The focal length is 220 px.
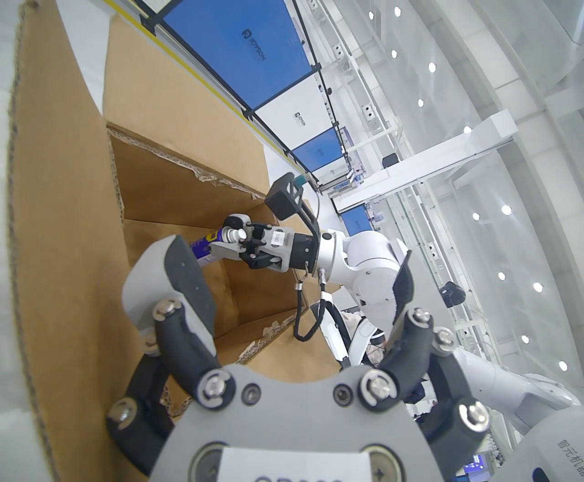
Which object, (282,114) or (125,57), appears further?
(282,114)

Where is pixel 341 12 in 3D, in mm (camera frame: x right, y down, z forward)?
(1094, -5874, 5203)

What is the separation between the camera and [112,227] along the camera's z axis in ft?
0.46

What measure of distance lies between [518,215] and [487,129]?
6.338 feet

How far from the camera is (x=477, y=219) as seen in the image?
17.569 ft

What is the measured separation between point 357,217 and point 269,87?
4340mm

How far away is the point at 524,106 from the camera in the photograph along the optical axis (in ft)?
11.67

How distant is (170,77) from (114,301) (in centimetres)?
25.9

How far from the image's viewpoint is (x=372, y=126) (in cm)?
581.1

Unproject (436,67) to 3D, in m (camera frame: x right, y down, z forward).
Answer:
(3.042, -3.828, 4.504)

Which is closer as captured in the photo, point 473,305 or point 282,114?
point 282,114

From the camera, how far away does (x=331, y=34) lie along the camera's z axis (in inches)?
192.00

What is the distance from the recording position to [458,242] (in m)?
5.65

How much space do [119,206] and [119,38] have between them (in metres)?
0.17

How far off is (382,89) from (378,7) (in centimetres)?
187.6

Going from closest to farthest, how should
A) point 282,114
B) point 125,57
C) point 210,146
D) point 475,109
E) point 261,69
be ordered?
point 125,57
point 210,146
point 261,69
point 282,114
point 475,109

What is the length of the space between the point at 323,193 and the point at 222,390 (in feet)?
20.11

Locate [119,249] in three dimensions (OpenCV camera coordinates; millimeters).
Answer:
(-120, 6, 141)

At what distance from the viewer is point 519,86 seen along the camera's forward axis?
3.54 meters

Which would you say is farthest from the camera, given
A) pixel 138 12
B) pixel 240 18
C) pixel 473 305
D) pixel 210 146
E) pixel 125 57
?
pixel 473 305

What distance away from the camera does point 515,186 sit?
413.6 cm

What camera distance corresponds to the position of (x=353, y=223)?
6280 millimetres

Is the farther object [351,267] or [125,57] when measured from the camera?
[351,267]
